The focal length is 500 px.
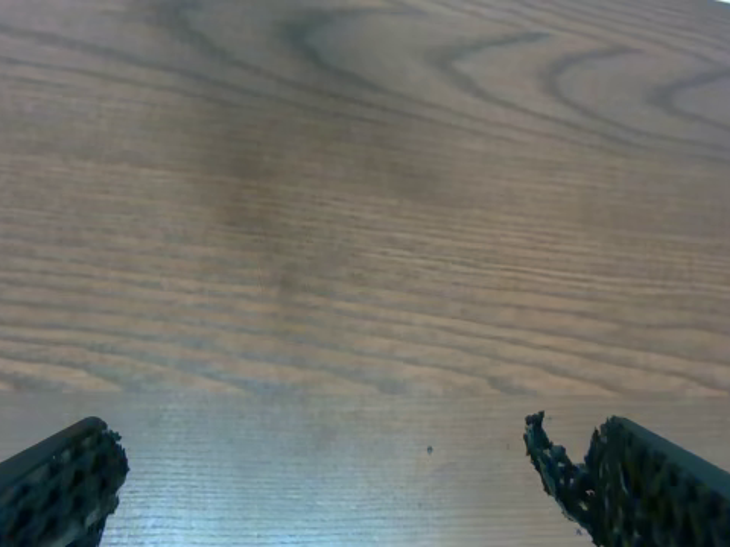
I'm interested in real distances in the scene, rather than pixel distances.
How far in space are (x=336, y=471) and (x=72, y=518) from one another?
0.252 m

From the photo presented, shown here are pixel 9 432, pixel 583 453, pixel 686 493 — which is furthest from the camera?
pixel 583 453

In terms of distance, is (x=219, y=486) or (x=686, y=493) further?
(x=219, y=486)

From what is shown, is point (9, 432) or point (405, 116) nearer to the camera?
point (9, 432)

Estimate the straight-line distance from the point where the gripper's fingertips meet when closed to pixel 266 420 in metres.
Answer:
0.234

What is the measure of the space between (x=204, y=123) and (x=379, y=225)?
13.7cm

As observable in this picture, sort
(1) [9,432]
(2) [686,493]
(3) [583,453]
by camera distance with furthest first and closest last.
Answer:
(3) [583,453]
(1) [9,432]
(2) [686,493]

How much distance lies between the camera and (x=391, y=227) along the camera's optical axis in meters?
0.349

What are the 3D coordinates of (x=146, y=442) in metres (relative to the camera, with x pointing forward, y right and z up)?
(0.295, -0.132, -0.102)

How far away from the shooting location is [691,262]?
0.404 metres

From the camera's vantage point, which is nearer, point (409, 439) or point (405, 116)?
point (409, 439)

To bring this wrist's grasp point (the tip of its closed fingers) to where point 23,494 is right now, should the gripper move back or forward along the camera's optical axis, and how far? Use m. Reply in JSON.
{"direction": "back", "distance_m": 0.025}

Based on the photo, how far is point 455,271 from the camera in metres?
0.356

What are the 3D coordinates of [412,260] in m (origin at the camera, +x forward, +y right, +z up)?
(0.350, 0.034, 0.009)

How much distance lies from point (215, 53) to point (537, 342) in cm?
30.7

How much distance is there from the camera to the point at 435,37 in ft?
1.243

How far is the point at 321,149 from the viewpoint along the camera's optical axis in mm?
346

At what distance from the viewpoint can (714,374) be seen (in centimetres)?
39.4

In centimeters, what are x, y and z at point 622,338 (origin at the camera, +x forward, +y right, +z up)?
(37.9, 19.7, -4.9)

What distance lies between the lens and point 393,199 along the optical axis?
0.353 metres

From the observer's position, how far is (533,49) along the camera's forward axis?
397 mm

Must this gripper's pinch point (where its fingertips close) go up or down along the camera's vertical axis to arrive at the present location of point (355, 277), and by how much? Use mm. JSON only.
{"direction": "up", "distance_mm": 31}

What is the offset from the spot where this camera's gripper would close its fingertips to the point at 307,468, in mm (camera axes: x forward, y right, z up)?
(219, -34, -91)

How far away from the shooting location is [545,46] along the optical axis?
15.77 inches

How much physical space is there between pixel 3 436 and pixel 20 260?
0.103 meters

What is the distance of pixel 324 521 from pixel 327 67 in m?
0.310

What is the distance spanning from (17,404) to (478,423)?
0.950 ft
